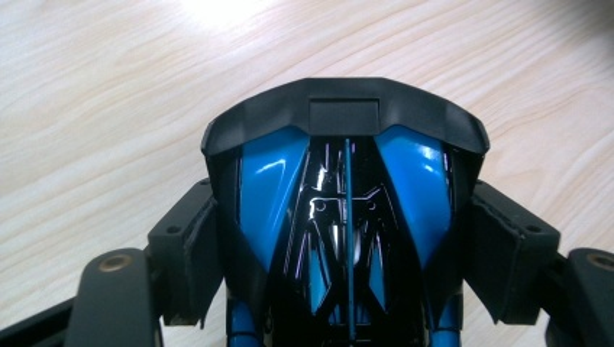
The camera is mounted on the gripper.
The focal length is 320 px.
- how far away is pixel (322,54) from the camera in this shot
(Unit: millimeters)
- It's roughly 192 mm from the lens.
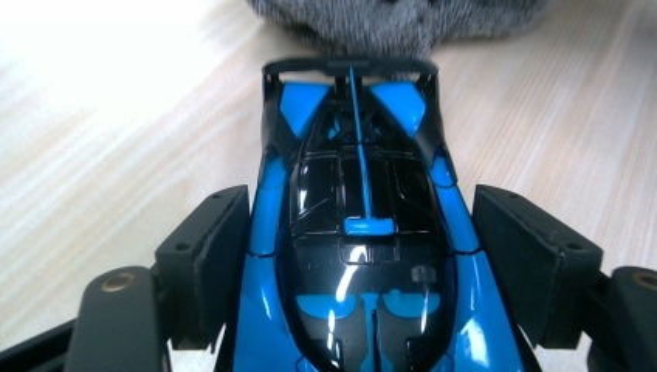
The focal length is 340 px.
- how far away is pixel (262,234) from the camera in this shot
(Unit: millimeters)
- It's roughly 85 mm from the lens.
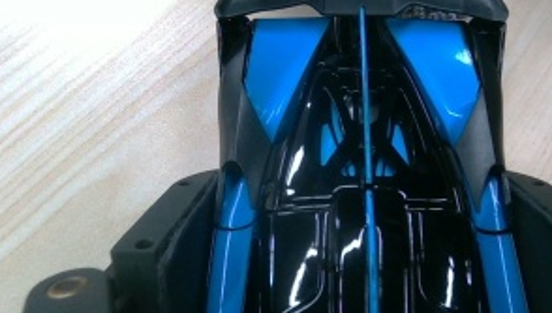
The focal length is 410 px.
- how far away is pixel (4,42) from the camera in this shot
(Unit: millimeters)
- It's roughly 145 mm from the lens.
